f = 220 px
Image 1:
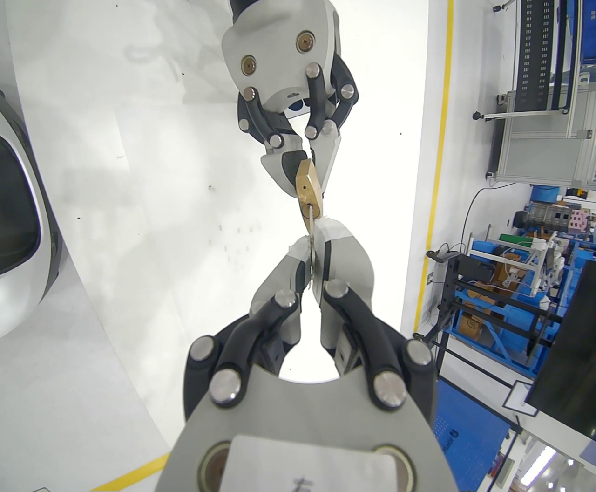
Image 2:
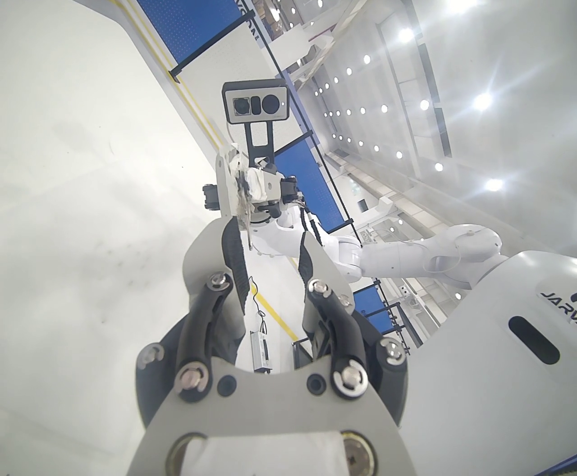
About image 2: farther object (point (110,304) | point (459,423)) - Point (459,423)
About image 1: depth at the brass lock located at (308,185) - 5.5 inches
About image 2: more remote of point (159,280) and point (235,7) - Point (235,7)
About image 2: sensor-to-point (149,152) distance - 15.4 inches
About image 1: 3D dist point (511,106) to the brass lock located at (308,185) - 135.3 inches
